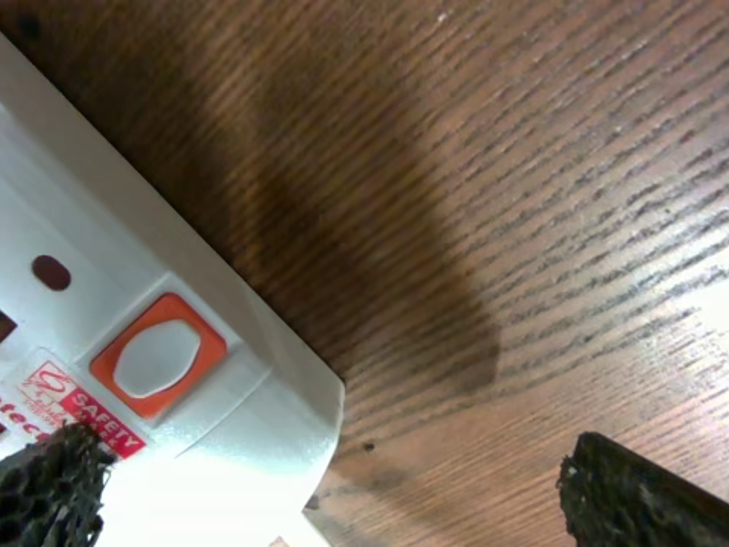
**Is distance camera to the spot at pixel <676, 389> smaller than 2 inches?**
no

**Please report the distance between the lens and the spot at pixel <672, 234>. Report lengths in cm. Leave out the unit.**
10.1

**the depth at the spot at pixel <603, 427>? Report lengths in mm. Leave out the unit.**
122

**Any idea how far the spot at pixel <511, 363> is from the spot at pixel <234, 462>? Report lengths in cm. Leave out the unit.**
6.5

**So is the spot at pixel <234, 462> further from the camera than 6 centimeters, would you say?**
yes

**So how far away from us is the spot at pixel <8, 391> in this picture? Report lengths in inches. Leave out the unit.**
3.6

